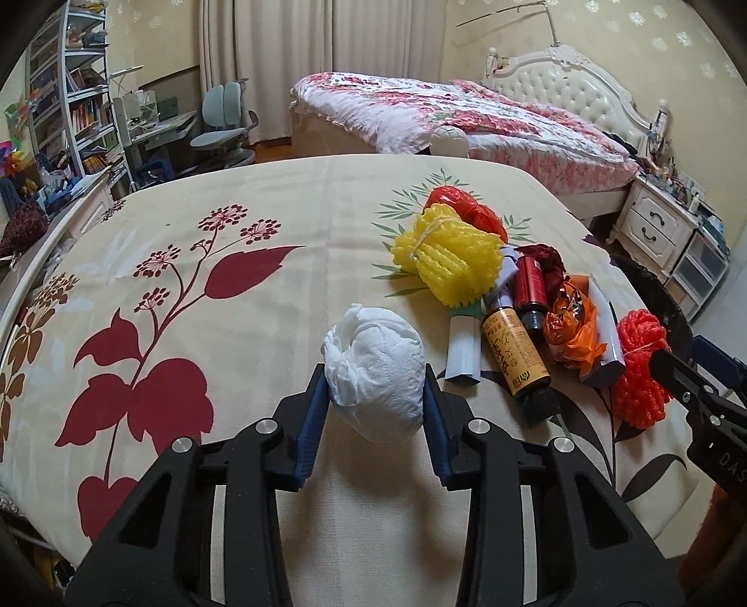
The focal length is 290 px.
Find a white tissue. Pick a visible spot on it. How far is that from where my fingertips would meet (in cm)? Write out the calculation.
Where the fingertips would meet: at (374, 376), depth ≈ 13.1 cm
White tissue: at (374, 355), depth ≈ 10.0 cm
Ahead = object depth - fingertip depth = 10.0 - 13.1 = -3.1 cm
Right of the fingertips ≈ 0.0 cm
Down from the fingertips ≈ -1.6 cm
Total distance = √(ahead² + right² + down²) = √((-3.1)² + 0.0² + (-1.6)²) = 3.5 cm
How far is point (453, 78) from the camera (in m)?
2.522
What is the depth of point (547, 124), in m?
1.034
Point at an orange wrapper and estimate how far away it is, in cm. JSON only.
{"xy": [574, 346], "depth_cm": 13.0}
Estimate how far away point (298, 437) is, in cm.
7.3
